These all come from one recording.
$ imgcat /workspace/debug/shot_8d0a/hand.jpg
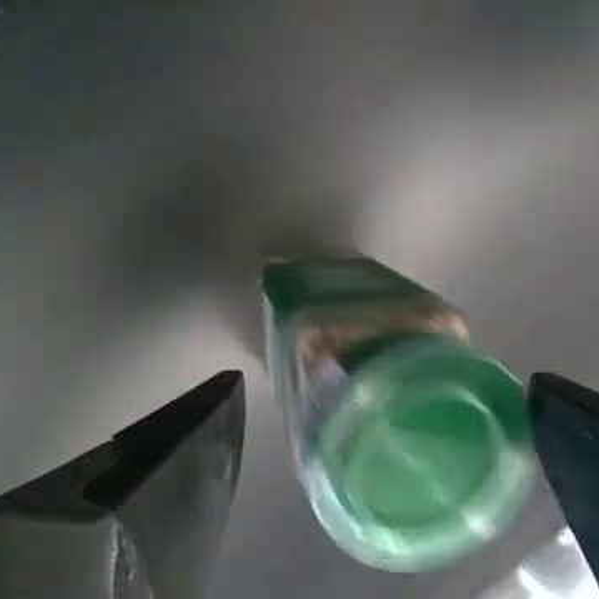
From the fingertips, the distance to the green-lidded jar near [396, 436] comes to 14 millimetres.
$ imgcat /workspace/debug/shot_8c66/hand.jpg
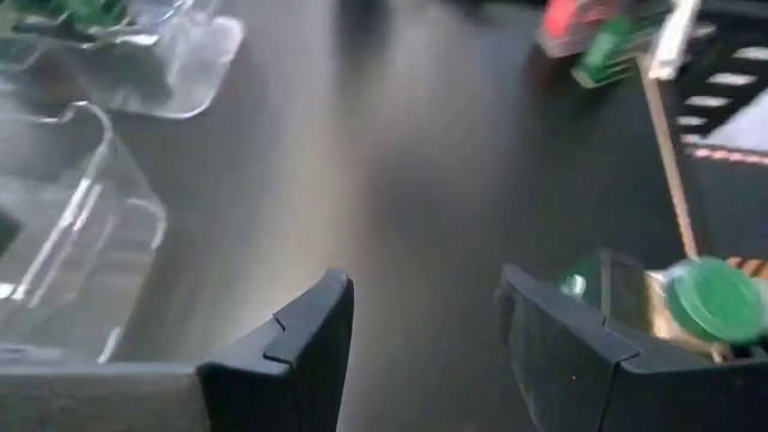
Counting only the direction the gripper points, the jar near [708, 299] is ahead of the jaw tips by 79 millimetres.
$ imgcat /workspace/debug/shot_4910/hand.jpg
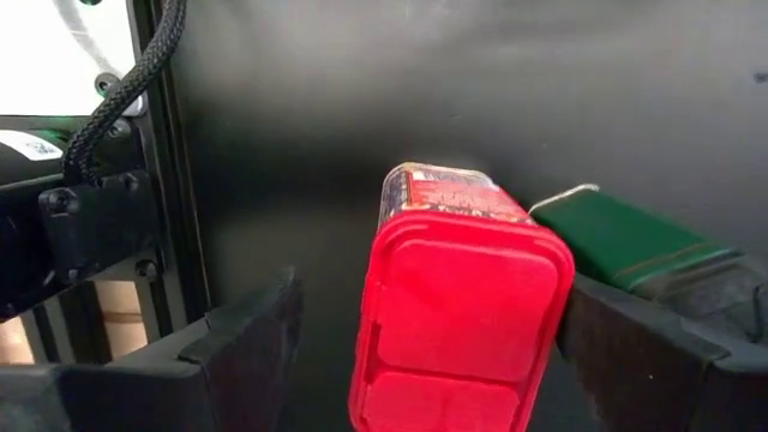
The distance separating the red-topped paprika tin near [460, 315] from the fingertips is 22 millimetres.
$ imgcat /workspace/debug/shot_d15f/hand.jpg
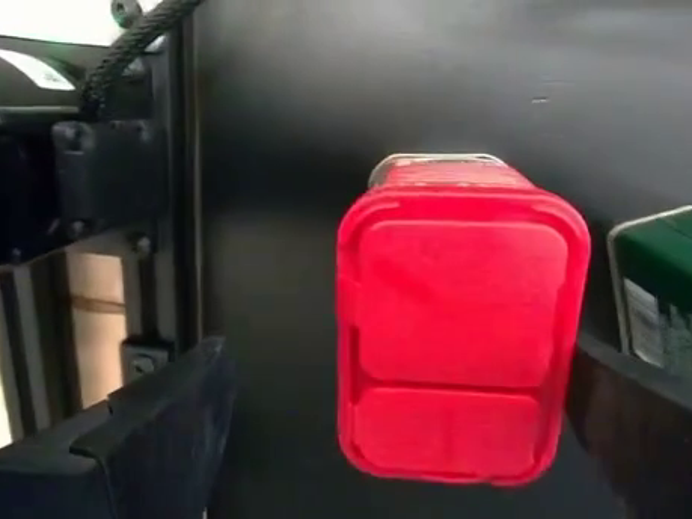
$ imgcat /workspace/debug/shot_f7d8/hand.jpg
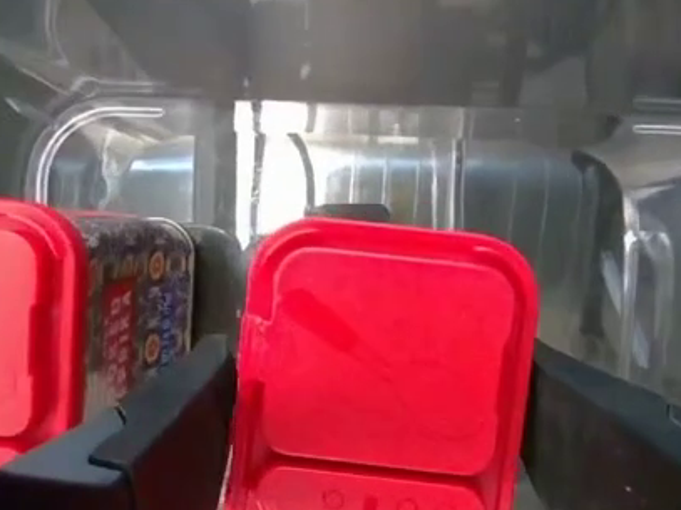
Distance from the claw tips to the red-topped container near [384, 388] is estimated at 25 millimetres.
